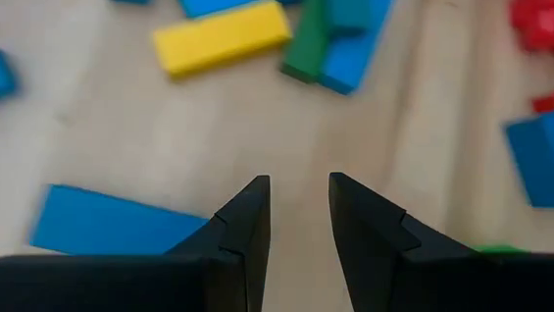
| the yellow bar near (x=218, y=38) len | 7.6cm |
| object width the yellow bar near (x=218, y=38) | 2.8cm |
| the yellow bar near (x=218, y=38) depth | 17.8cm |
